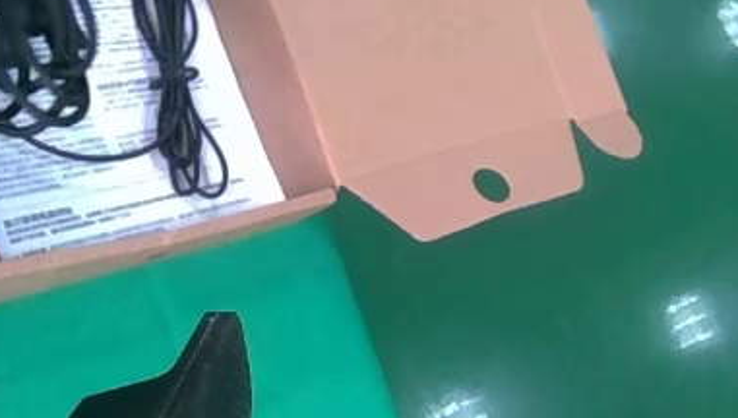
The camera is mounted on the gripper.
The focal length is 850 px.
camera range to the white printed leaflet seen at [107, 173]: 0.44 m.
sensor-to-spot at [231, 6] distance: 0.49 m.
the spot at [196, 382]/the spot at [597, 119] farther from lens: The spot at [597, 119].
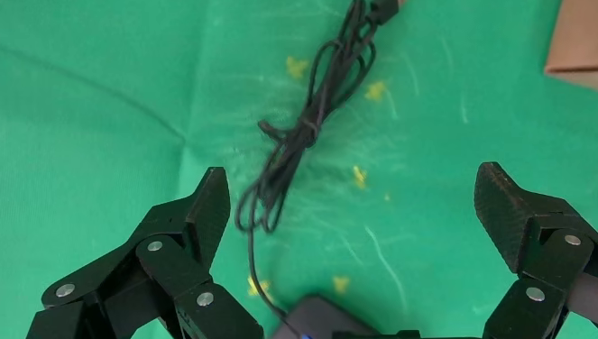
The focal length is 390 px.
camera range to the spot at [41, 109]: 0.24 m.
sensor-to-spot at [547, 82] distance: 0.30 m.
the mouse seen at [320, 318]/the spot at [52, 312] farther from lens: The mouse seen at [320, 318].
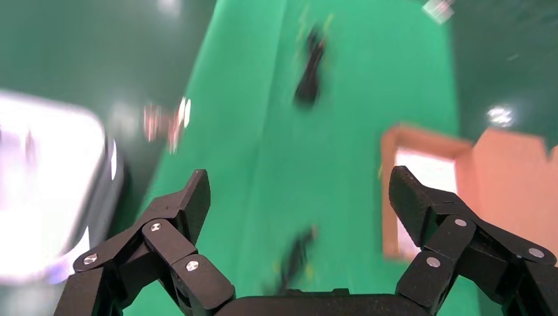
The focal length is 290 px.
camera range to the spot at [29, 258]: 0.37 m.
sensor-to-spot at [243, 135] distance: 0.52 m.
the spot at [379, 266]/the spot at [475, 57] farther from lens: The spot at [475, 57].
